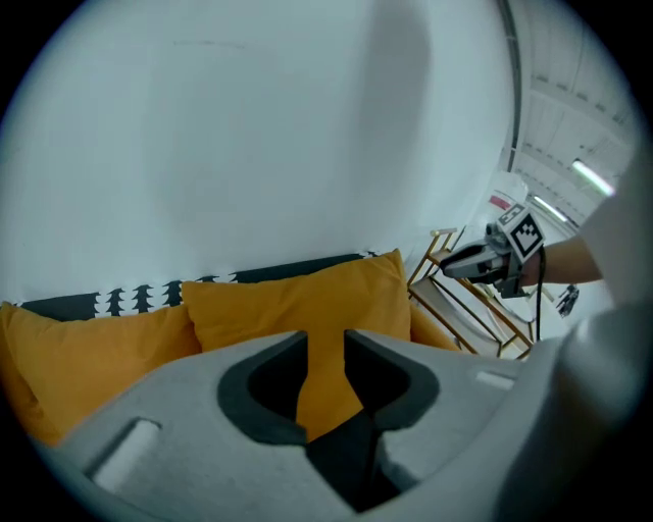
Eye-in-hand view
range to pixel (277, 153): 0.212 meters
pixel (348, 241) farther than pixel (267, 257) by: 0.112 meters
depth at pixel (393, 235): 0.558 meters
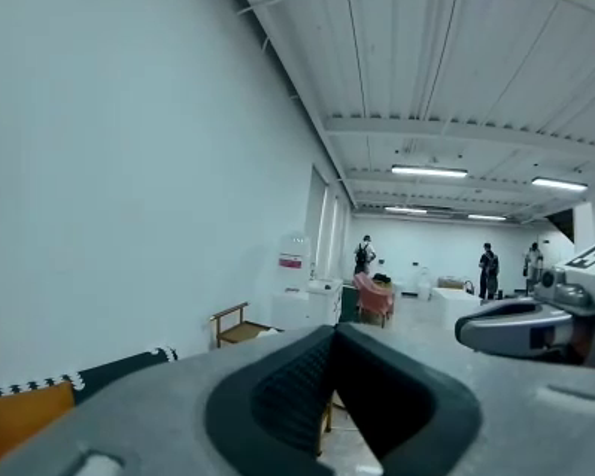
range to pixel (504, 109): 1.570 meters
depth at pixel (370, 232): 4.951 meters
